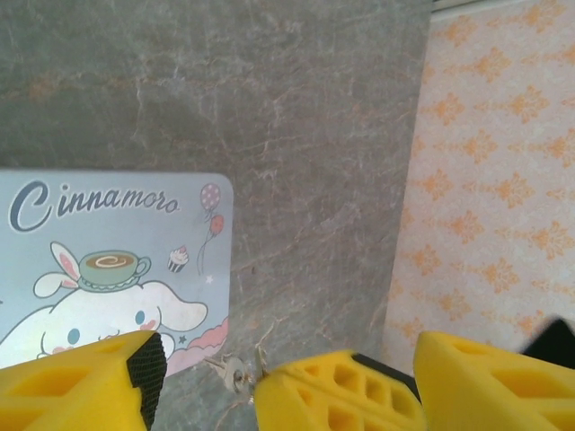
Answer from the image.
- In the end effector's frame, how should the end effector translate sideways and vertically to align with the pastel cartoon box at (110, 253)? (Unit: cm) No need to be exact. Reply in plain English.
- Move the gripper 9 centimetres left and 3 centimetres down.
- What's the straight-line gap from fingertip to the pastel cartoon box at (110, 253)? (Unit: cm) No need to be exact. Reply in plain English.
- Distance is 13 centimetres.
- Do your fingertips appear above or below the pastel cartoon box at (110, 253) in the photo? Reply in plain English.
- In the photo, the fingertips are below the pastel cartoon box at (110, 253).
